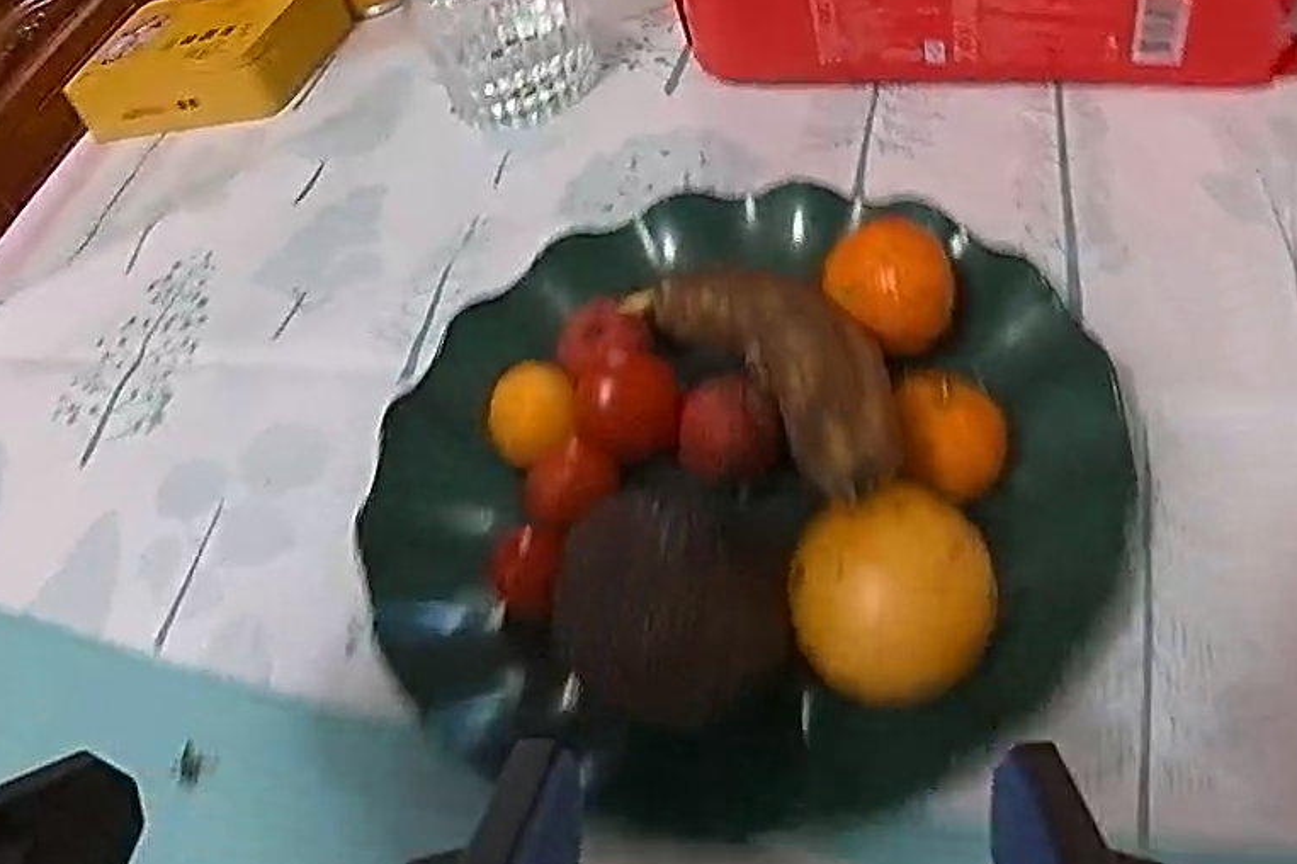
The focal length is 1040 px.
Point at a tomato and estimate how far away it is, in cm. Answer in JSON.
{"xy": [624, 403], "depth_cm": 32.0}
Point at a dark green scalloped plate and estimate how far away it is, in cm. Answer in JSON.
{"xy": [803, 756], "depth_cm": 27.2}
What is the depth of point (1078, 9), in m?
0.40
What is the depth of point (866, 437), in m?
0.26
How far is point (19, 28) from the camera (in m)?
1.08
